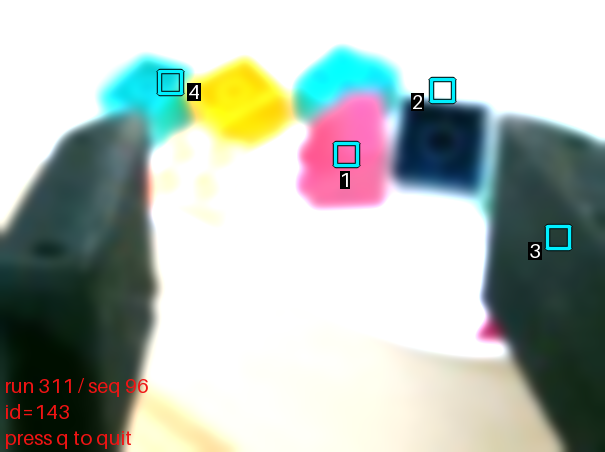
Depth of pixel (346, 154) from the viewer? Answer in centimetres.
30.9 cm
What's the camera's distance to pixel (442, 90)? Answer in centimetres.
35.2 cm
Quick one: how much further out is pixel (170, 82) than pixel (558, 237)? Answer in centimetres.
27.7 cm
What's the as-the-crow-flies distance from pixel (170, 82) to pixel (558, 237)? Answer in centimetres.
29.5 cm
